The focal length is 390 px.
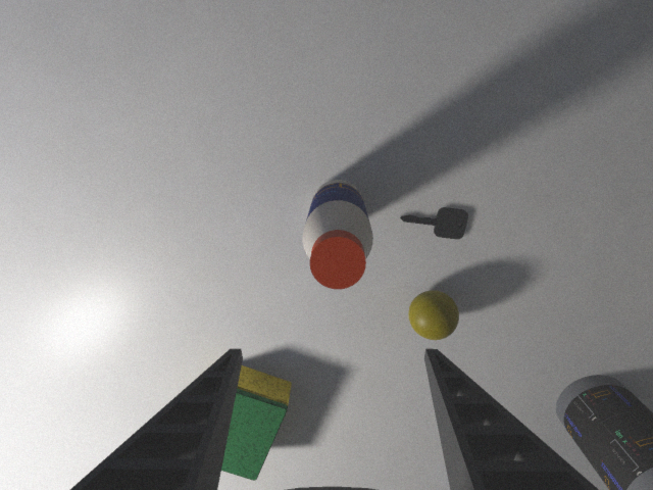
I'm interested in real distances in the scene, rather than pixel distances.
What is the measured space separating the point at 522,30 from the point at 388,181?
0.478 ft

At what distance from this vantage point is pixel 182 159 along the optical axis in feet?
1.08

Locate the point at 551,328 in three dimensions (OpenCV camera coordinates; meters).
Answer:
(0.211, 0.078, 0.369)

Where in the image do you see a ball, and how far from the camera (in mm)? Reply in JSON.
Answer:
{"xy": [434, 314], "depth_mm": 324}

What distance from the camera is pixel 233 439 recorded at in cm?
37.2

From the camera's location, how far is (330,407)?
1.332 feet

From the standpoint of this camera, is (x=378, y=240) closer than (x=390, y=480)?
Yes

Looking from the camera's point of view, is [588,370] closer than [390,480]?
Yes

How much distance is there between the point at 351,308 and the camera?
36.9cm

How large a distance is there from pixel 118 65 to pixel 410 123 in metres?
0.23

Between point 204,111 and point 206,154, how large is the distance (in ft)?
0.11

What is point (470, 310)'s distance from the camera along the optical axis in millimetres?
366

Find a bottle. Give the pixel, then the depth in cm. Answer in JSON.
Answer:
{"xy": [338, 235], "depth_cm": 20.7}

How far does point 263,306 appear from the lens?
37.0cm

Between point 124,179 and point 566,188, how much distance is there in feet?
1.22

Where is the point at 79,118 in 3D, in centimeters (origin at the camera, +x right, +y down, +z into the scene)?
(-20.1, -10.2, 32.0)

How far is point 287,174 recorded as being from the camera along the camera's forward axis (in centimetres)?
33.0

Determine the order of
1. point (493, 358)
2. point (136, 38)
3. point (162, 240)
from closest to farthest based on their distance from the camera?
point (136, 38), point (162, 240), point (493, 358)

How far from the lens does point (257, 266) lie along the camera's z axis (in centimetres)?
35.7

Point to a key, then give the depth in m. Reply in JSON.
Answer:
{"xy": [444, 223], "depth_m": 0.336}

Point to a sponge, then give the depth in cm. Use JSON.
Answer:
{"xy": [254, 422], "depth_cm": 36.5}
